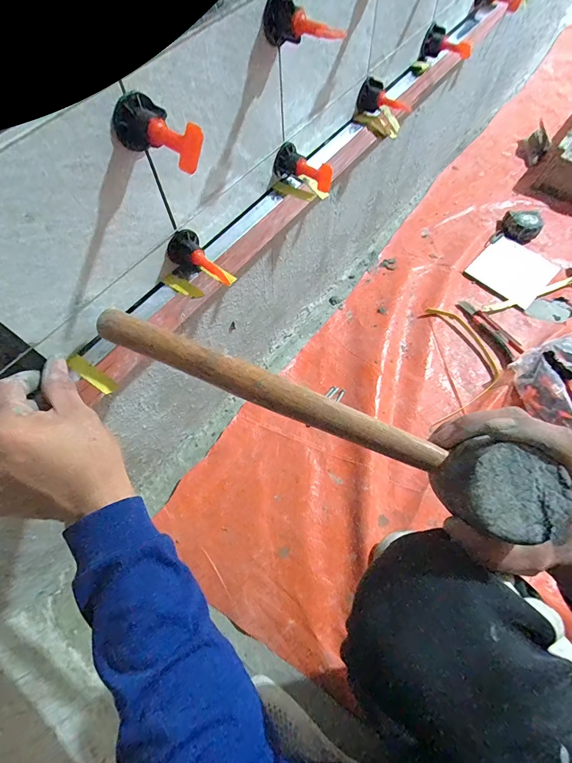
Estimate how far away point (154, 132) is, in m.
0.22
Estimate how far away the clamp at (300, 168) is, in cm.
37.9
